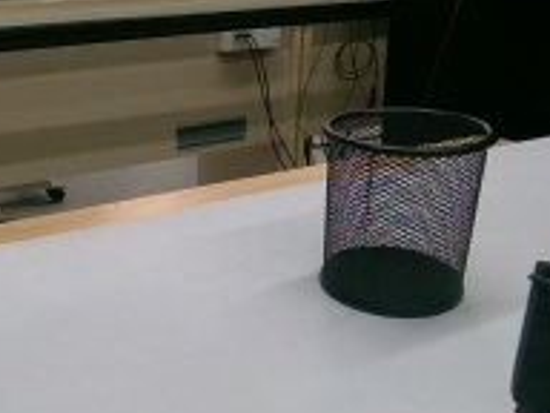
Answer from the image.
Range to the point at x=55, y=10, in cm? It's about 136.0 cm away.
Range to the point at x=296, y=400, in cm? It's about 28.7 cm away.
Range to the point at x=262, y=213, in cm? It's about 50.7 cm away.
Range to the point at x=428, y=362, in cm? It's about 32.3 cm away.
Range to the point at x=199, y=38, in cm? It's about 158.6 cm away.
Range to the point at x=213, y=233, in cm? It's about 46.6 cm away.
